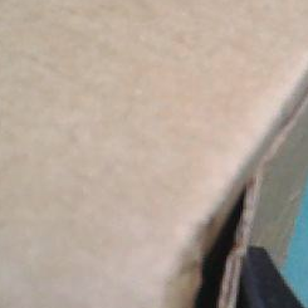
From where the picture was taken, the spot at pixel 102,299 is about 8.1 centimetres away.
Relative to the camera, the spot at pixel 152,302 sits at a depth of 8.3 centimetres.
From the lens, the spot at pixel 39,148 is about 9.3 centimetres away.
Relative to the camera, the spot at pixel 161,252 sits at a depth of 8.6 centimetres.
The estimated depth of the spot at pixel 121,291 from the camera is 8.3 centimetres.
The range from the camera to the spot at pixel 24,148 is 9.3 centimetres.
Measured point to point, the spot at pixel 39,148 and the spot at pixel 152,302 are 2.8 centimetres apart.
